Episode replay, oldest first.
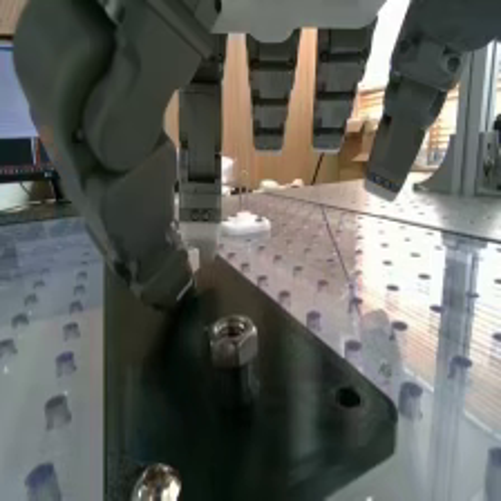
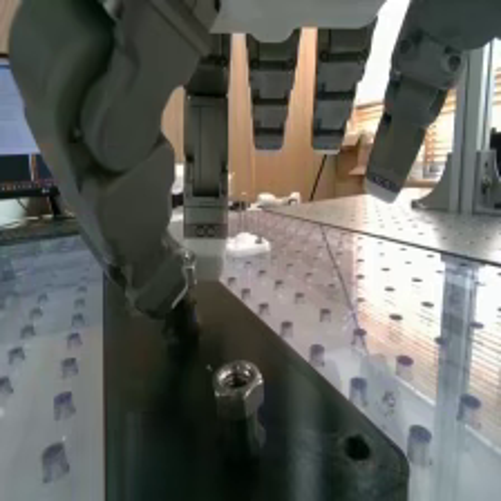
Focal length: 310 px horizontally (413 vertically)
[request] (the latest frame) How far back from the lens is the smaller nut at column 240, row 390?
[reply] From the lens, the smaller nut at column 240, row 390 is about 0.076 meters away.
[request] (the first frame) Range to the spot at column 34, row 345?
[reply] The spot at column 34, row 345 is at a depth of 0.127 meters.
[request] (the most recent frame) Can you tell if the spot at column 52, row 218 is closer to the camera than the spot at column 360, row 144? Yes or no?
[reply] yes
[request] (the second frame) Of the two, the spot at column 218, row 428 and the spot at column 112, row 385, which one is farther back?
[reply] Between the spot at column 218, row 428 and the spot at column 112, row 385, the one lying at greater depth is the spot at column 112, row 385.
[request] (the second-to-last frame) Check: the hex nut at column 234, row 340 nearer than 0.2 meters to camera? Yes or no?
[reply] yes
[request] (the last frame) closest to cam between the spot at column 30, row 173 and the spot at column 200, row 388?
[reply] Between the spot at column 30, row 173 and the spot at column 200, row 388, the one that comes first in depth is the spot at column 200, row 388.
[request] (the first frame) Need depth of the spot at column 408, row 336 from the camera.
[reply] Along the camera's viewing axis, the spot at column 408, row 336 is 0.116 meters out.
